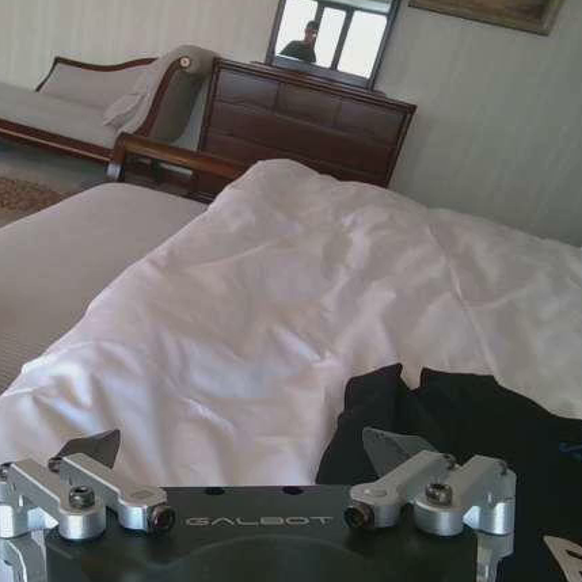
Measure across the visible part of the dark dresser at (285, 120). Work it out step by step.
Physical size ≈ 111.2 cm
Endpoints: (208, 103), (400, 146)
Size in pixels = √((400 − 208)² + (146 − 103)²) = 197 px
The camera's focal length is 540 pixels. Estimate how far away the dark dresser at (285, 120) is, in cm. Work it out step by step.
Depth = focal length × physical size ÷ size in pixels = 540 × 111.2 ÷ 197 = 304.8 cm
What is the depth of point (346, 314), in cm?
72.8
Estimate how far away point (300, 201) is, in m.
1.316
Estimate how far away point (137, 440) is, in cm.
39.9
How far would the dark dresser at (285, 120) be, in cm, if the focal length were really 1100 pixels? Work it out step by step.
Depth = focal length × physical size ÷ size in pixels = 1100 × 111.2 ÷ 197 = 620.9 cm
